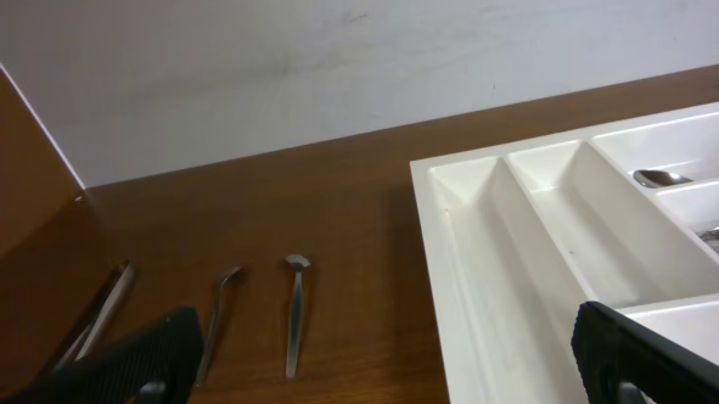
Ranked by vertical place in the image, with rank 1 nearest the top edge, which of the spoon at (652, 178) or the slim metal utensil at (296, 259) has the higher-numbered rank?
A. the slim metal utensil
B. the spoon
A. the slim metal utensil

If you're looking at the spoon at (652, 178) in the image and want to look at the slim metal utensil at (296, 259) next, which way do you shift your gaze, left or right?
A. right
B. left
B. left

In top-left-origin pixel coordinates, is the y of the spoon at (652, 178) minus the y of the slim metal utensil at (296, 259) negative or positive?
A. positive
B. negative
B. negative

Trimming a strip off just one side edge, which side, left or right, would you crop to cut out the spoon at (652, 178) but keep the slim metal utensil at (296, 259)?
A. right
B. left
A. right

